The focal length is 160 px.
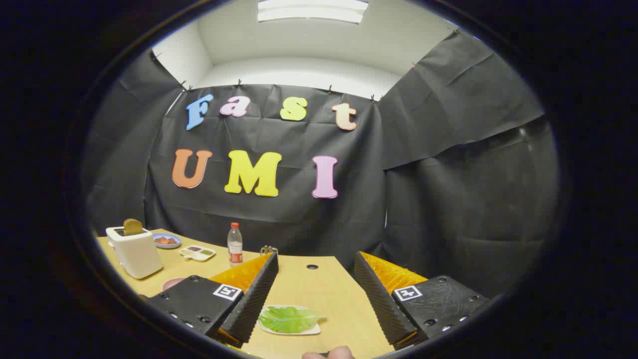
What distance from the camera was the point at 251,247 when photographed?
867mm

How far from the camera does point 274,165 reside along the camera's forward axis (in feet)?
3.329

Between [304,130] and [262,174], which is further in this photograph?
[304,130]

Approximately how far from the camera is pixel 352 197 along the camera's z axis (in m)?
1.085

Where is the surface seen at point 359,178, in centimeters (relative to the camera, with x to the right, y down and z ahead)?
(24.8, -2.5, 110.7)

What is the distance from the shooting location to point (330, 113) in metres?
1.180

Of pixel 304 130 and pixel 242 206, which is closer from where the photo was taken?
pixel 242 206

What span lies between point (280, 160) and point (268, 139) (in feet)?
0.640

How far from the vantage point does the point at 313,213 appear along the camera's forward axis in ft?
3.351

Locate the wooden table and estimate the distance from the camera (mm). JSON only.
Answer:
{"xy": [319, 289], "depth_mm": 413}

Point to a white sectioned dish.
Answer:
(198, 253)

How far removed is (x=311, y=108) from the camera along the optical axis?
1.155 metres

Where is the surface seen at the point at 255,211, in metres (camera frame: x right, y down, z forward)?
(-0.425, 0.213, 0.924)

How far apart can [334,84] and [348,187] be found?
45.00 inches

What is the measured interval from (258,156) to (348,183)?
64.7 centimetres

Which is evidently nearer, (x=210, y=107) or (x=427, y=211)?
(x=427, y=211)

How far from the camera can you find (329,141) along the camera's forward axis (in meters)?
1.137

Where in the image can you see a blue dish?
(167, 241)

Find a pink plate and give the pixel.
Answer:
[171, 283]

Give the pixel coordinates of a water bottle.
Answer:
(234,245)

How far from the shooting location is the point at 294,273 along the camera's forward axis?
52.8cm

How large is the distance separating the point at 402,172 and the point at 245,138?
1.084 metres

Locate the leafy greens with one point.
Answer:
[288,318]
